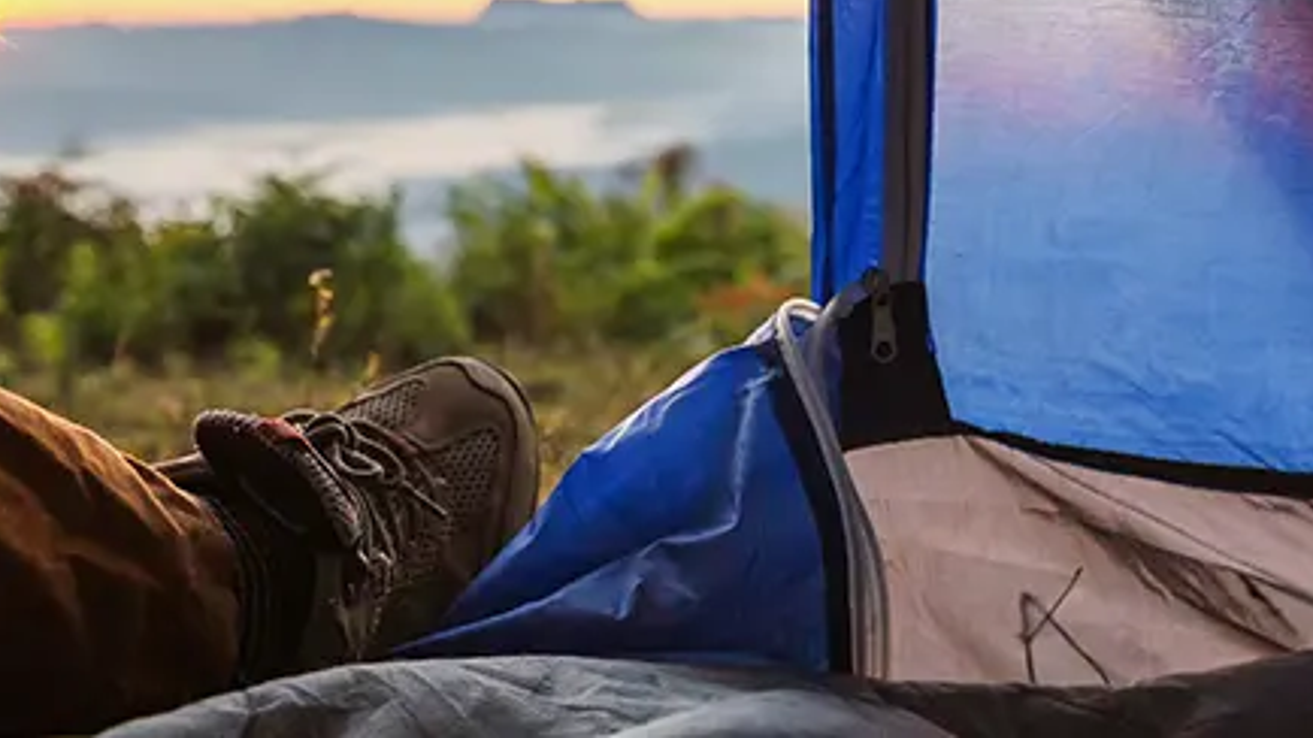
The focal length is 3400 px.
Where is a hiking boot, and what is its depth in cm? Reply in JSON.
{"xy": [367, 509], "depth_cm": 233.6}
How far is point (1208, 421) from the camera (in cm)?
229.6
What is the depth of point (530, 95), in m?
3.28
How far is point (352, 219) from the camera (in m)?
3.22
